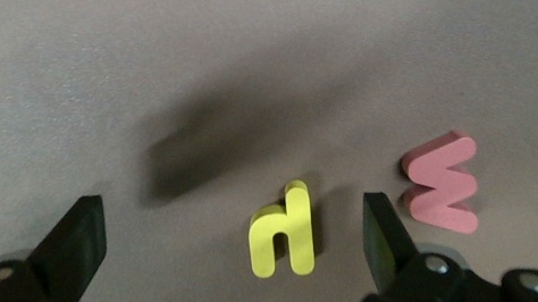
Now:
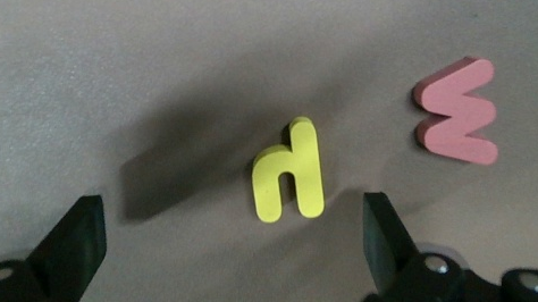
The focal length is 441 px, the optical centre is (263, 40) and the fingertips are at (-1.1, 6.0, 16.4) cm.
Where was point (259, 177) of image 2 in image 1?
[255, 236]
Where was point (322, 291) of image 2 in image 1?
out of view
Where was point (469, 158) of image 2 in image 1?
[451, 226]
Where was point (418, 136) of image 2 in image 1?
[403, 204]
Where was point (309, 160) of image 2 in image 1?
[301, 222]
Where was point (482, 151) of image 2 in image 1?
[463, 221]
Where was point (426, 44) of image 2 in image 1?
[415, 117]
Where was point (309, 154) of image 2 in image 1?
[301, 217]
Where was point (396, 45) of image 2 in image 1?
[387, 118]
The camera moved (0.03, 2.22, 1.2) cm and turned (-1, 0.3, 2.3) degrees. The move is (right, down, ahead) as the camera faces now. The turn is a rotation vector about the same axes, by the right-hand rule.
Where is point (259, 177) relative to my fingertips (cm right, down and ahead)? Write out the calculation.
Same point in image 1: (255, 236)
Lens distortion: small
Corrected for the turn = (255, 236) rotated by (1, -0.3, -2.3) degrees = (260, 227)
Parallax in y = 227 - 177 = 50 px
Pixels from centre = 227 - 40 = 187 px
Depth = (focal length · move down - pixels from centre · move ahead) / parallax = (441 · 2.22 - 187 · 1.2) / 50 = (979.02 - 224.4) / 50 = 754.62 / 50 = 15.1 cm
Right of the camera = (x - centre x) · depth / focal length = (259 - 263) · 15.1 / 441 = -0.1 cm
Down from the camera = (y - centre y) · depth / focal length = (177 - 40) · 15.1 / 441 = 4.7 cm
From the fingertips = (right, down, depth) - fingertips = (-0.1, 4.7, 15.1) - (-1.1, 6.0, 16.4) = (1.0, -1.3, -1.3) cm
Between the fingers? maybe
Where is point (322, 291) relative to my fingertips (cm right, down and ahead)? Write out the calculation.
Same point in image 1: out of view, so can't triangulate
Depth ≈ 16.0 cm
Right of the camera = (x - centre x) · depth / focal length = (322 - 263) · 16.0 / 441 = 2.1 cm
Down from the camera = (y - centre y) · depth / focal length = (291 - 40) · 16.0 / 441 = 9.1 cm
From the fingertips = (right, down, depth) - fingertips = (2.1, 9.1, 16.0) - (-1.1, 6.0, 16.4) = (3.2, 3.1, -0.4) cm
Between the fingers? no
